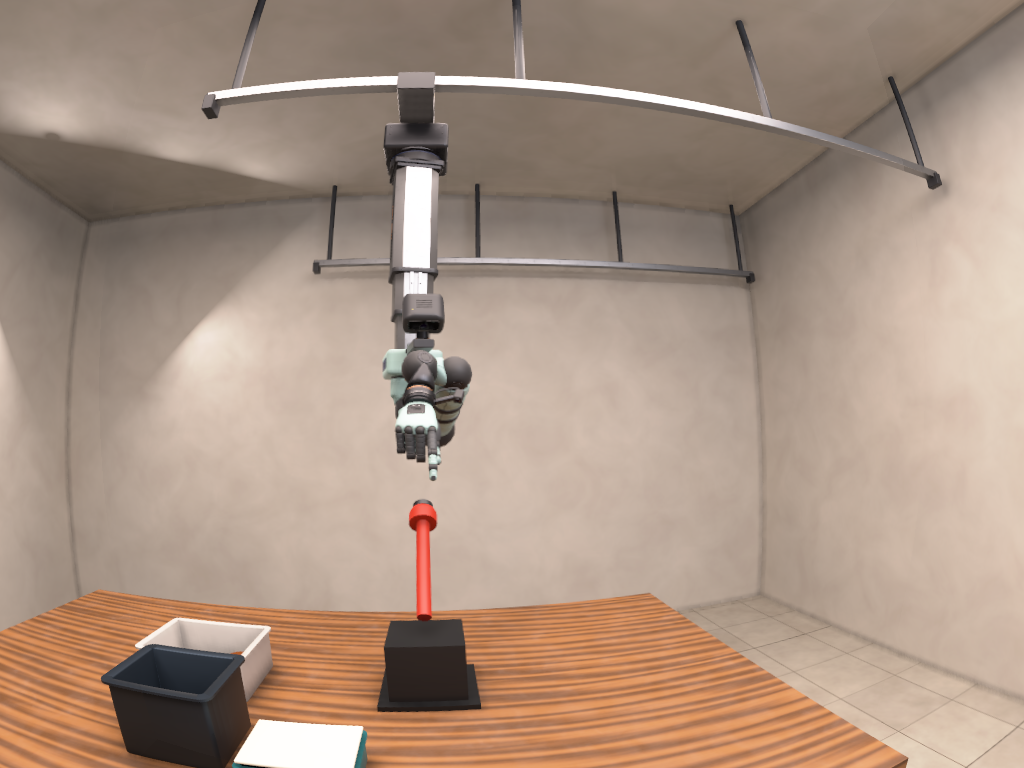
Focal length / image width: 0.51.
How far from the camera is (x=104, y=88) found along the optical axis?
1748mm

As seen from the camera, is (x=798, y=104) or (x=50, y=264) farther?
(x=50, y=264)

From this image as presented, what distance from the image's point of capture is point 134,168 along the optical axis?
2.538 metres

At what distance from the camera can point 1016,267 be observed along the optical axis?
1476mm

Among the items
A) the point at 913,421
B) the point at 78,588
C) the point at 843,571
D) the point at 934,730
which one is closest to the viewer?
the point at 934,730

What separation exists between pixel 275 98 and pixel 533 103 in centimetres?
144.1

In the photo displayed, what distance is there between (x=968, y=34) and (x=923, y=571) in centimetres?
265.2

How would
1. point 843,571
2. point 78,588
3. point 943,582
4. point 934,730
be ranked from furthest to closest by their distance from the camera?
point 78,588, point 843,571, point 943,582, point 934,730

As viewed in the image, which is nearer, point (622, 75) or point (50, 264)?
point (622, 75)

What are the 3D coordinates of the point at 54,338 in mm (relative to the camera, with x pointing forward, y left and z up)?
(2774, 3304, 329)

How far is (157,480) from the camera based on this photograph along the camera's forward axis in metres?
3.013

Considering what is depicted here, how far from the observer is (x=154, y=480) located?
3009 mm

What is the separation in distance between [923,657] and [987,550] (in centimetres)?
71.4

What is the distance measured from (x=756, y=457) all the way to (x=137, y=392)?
4.527m

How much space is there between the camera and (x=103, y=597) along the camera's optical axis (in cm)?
112.9

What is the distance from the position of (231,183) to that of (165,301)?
38.08 inches

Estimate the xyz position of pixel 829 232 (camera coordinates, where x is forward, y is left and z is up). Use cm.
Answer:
(277.3, -198.0, 94.5)

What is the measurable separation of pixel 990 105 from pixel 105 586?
19.720 ft

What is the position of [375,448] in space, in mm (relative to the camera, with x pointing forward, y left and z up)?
(3258, 870, -411)

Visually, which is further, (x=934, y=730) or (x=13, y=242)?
(x=13, y=242)

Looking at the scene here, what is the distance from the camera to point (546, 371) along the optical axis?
11.358 ft

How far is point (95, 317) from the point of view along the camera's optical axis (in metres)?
3.042

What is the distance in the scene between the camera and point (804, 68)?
1958 mm
